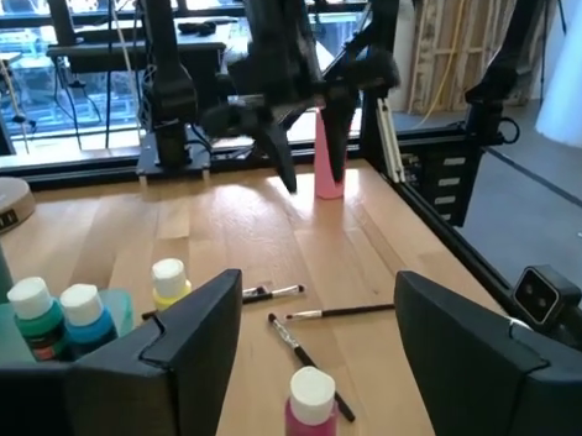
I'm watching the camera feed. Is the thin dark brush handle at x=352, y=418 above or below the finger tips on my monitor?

The thin dark brush handle at x=352, y=418 appears below the finger tips in the image.

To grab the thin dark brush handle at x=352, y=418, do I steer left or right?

I'm going with right.

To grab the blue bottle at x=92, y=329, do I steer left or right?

I'm going with left.

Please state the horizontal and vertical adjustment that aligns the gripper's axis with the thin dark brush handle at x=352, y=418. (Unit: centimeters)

It's 4.7cm right and 20.6cm down in the gripper's frame.

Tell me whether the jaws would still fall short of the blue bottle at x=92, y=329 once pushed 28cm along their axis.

no

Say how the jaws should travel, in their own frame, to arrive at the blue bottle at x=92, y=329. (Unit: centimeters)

The TCP reaches the blue bottle at x=92, y=329 after a tool-frame translation of 15.8cm left, 13.3cm down and 16.6cm forward.

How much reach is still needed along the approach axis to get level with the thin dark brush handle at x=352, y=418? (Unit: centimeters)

15.0cm or so.

